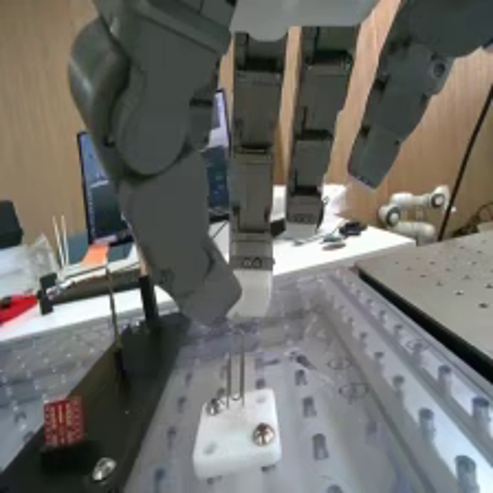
<question>If the small white block located at (x=236, y=439) is tapped gently on its right side as the camera sees it, so it shifts a bit, are the red block located at (x=62, y=421) and the small white block located at (x=236, y=439) further apart or closer together afterwards?</question>
<answer>closer together</answer>
<question>If the small white block located at (x=236, y=439) were pushed toward the left edge of the photo, would it get horizontally farther from the red block located at (x=62, y=421)?</question>
<answer>no</answer>
